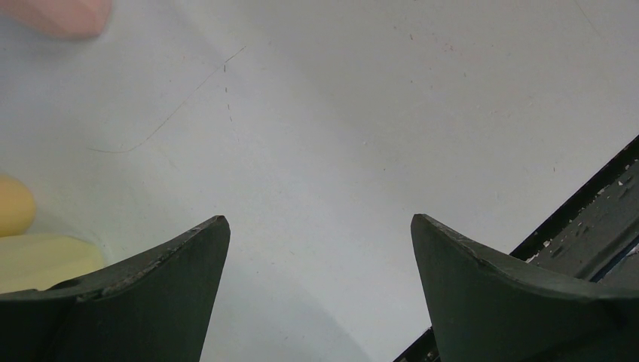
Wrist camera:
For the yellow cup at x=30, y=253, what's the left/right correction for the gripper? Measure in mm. Left by 190 millimetres
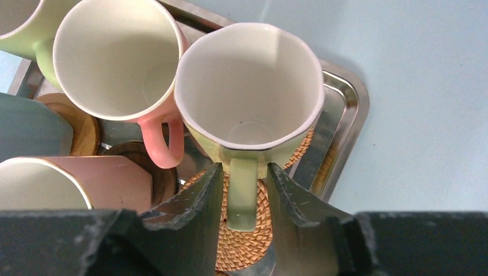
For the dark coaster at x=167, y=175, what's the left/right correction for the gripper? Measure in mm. Left by 80 millimetres
